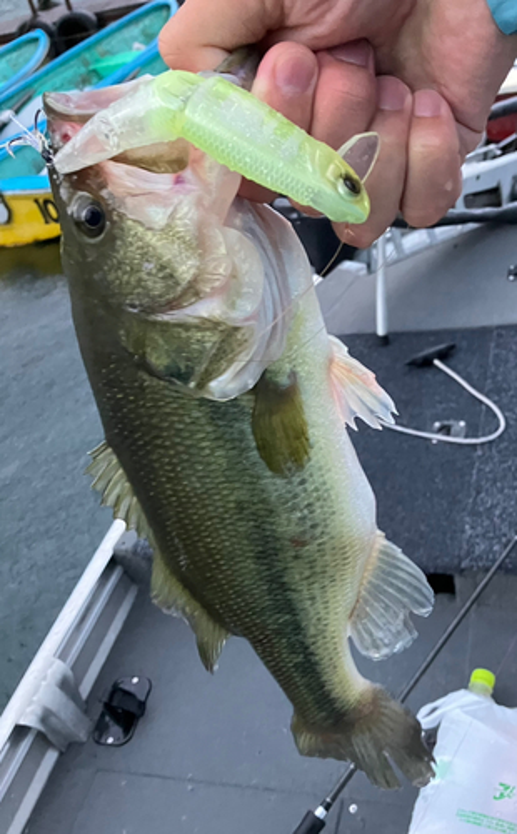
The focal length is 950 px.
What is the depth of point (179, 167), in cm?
39.8
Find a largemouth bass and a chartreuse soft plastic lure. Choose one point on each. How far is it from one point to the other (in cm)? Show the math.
Largemouth bass: pixel (235, 432), depth ≈ 45.6 cm
Chartreuse soft plastic lure: pixel (232, 140), depth ≈ 33.5 cm
Gap in the image plane ≈ 10.5 cm
Depth gap = 45.6 - 33.5 = 12.1 cm
Distance = √(gap in the image plane² + depth gap²) = √(10.5² + 12.1²) = 16.0 cm
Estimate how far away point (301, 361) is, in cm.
45.6
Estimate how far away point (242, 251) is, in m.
0.410
